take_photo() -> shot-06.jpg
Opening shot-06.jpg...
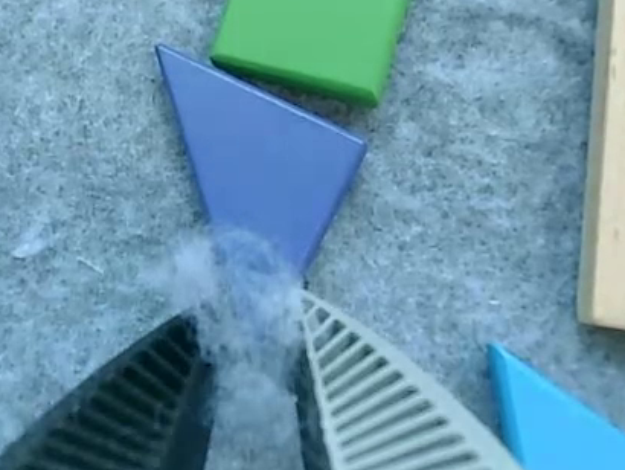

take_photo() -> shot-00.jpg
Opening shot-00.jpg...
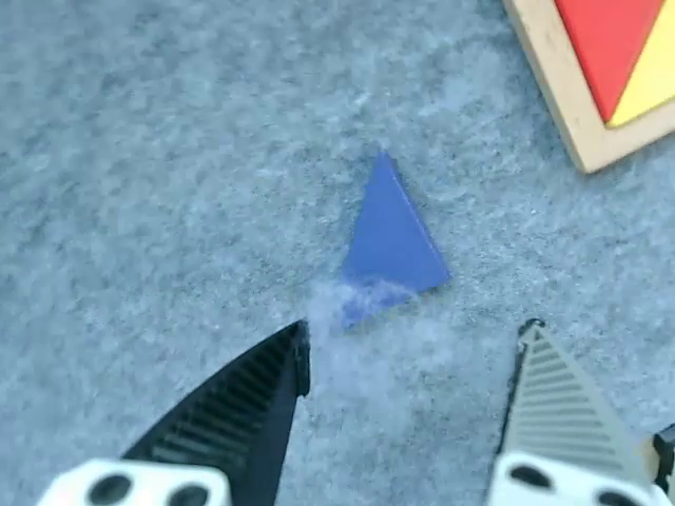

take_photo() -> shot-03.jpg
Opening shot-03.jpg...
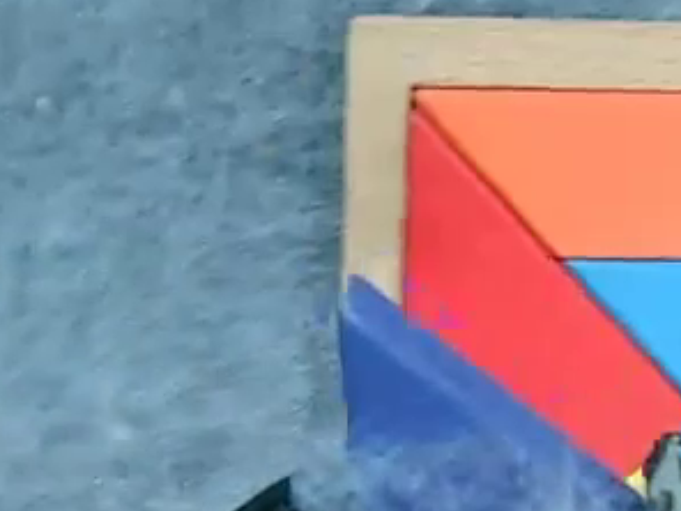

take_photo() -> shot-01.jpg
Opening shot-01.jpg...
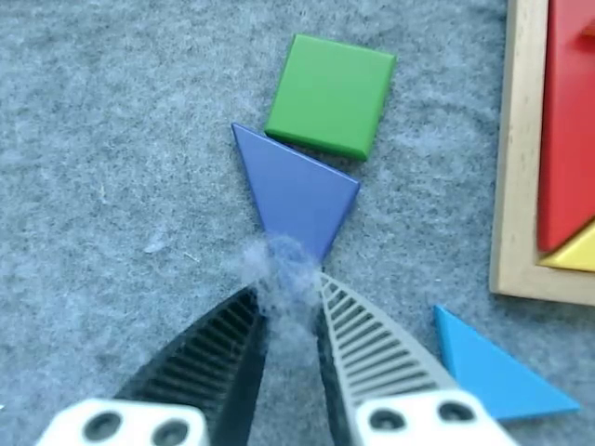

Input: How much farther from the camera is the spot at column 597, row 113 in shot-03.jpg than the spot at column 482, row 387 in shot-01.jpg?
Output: 3.4 cm.
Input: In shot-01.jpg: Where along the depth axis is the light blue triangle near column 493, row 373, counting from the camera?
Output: 11.7 cm.
